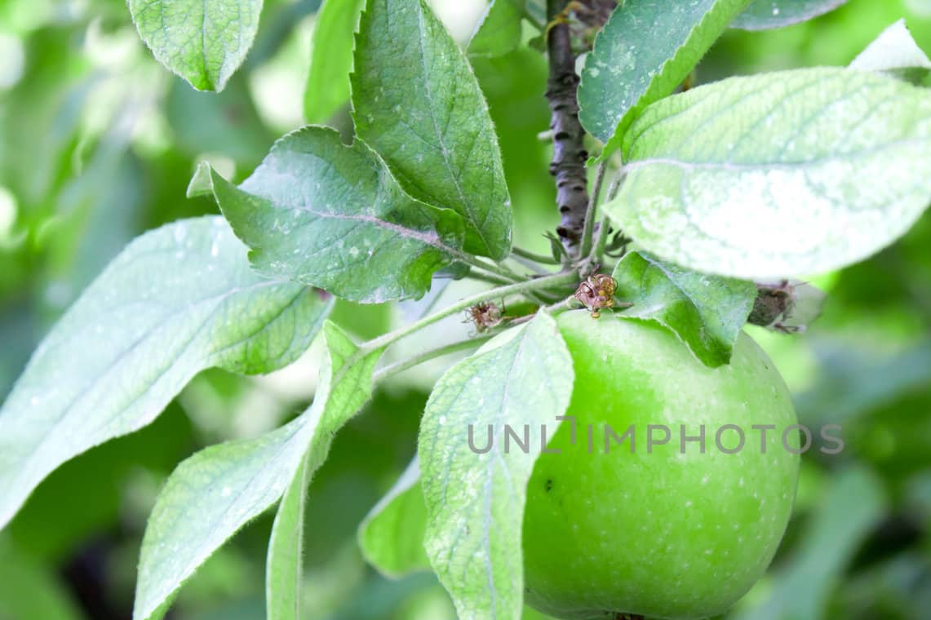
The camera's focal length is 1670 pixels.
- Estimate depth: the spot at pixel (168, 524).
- 33.2 centimetres
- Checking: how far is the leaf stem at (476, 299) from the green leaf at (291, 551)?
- 6.7 centimetres
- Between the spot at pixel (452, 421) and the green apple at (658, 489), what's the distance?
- 5.1 centimetres
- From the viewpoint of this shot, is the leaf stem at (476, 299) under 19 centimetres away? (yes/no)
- no
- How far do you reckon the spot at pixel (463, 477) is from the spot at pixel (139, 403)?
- 8.6 centimetres
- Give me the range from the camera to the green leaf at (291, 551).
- 30.3 centimetres
